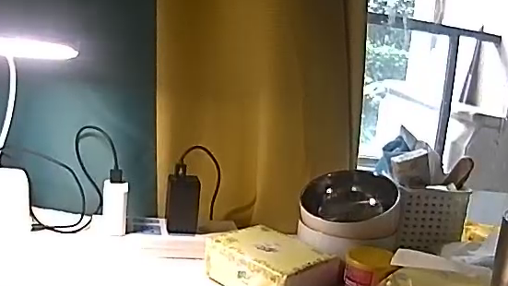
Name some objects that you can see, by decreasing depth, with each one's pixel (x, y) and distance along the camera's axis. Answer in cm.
- black power adapter: [183, 197], 70.0 cm
- metal bowl: [350, 204], 66.9 cm
- white plastic basket: [431, 218], 64.4 cm

